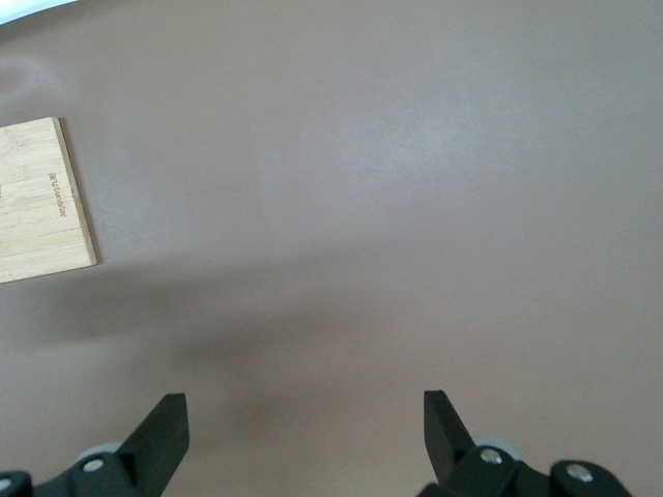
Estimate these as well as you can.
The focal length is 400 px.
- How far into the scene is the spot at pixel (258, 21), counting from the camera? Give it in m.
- I'd estimate 0.59 m.
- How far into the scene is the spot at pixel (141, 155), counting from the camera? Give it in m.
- I'd estimate 0.63 m.
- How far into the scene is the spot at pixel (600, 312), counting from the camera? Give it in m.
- I'd estimate 0.62 m.
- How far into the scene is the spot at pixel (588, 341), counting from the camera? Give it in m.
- I'd estimate 0.63 m.
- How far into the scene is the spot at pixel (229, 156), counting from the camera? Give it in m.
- I'd estimate 0.62 m.
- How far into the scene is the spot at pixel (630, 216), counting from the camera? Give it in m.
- I'd estimate 0.60 m.
